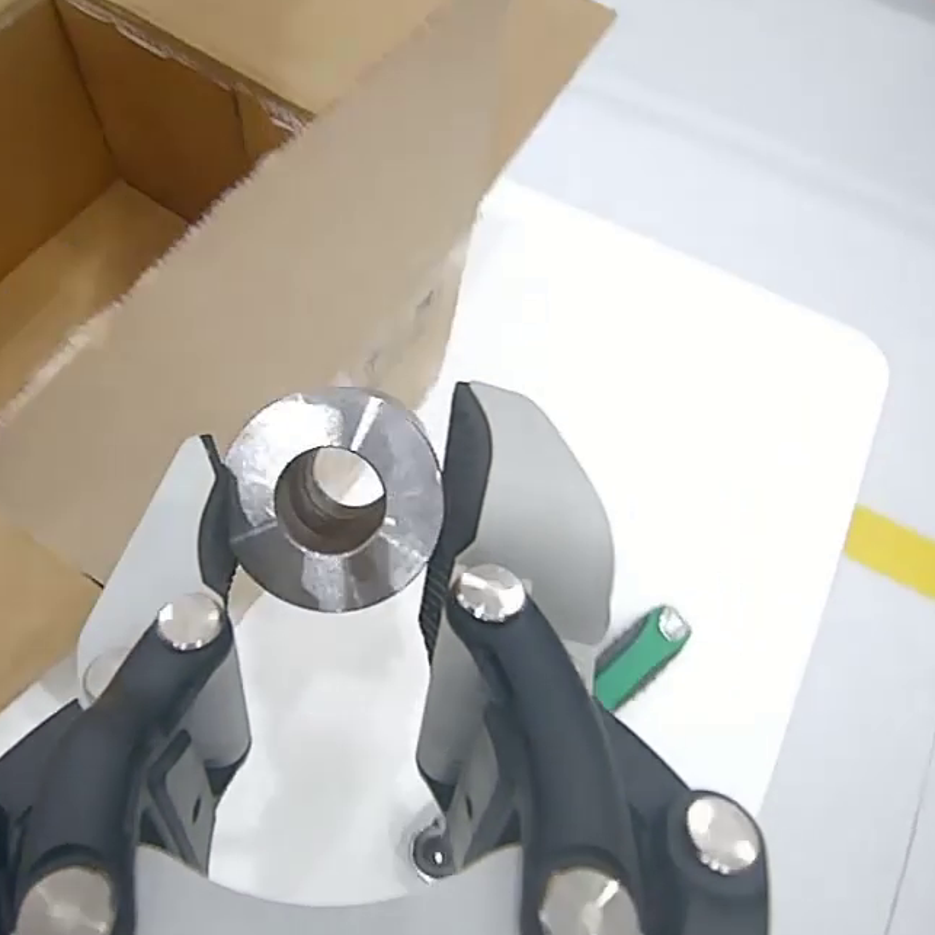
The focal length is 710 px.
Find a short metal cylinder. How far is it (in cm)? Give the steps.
Position in the image: (333, 540)
Edges: (326, 390), (342, 610)
Size in pixels = √((342 - 326)² + (610 - 390)²) = 221 px
Real size ≈ 3.7 cm
Depth = focal length · real size / size in pixels = 710 · 3.7 / 221 = 11.9 cm
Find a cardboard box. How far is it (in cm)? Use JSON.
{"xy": [55, 204], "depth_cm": 50.7}
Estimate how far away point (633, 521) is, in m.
0.434
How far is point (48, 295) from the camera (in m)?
0.496
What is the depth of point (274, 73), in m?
0.359
